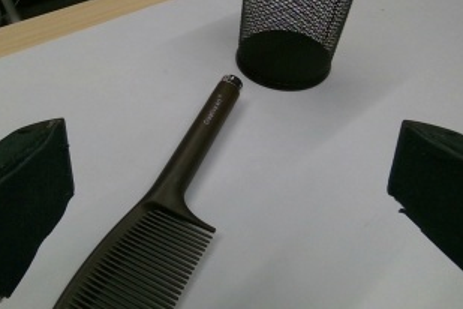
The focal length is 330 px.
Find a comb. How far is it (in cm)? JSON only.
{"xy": [134, 273], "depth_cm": 16.1}
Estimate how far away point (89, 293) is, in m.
0.154
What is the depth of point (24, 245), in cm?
7.2
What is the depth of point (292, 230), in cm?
18.6
